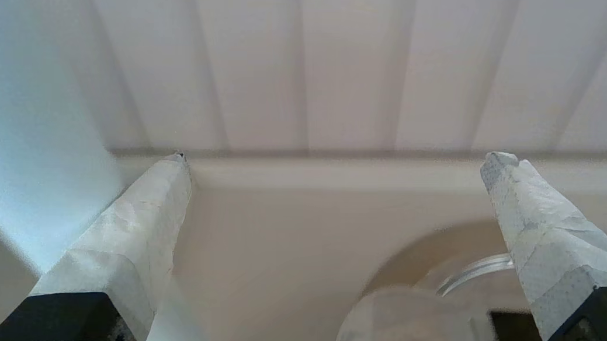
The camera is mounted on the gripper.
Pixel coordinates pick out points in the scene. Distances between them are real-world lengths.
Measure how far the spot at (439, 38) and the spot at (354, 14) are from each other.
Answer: 0.073 metres.
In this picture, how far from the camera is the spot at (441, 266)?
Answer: 0.295 metres.
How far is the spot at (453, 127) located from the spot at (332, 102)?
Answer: 0.118 metres.
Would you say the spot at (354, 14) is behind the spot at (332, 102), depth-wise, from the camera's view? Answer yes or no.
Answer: No.
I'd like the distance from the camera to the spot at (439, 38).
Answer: 0.316 metres.
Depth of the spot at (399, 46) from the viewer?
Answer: 0.323 metres.
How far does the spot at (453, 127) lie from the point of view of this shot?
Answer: 0.363 metres.
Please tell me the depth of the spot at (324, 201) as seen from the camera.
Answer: 0.363 metres.
